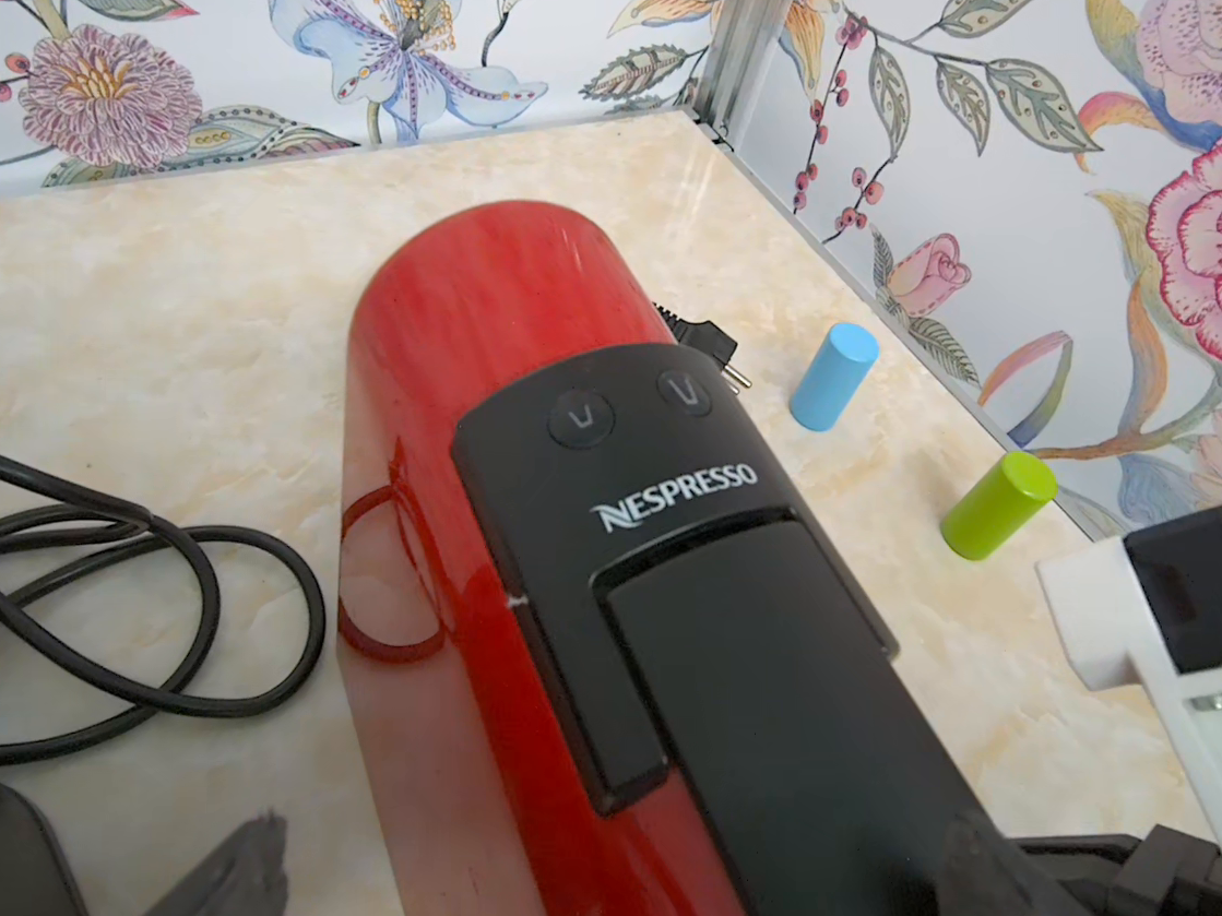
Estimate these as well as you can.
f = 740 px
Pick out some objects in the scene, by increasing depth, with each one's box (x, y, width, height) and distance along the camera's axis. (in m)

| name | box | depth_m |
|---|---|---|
| green cylinder | [940, 452, 118, 108] | 0.372 |
| blue cylinder | [790, 322, 89, 109] | 0.399 |

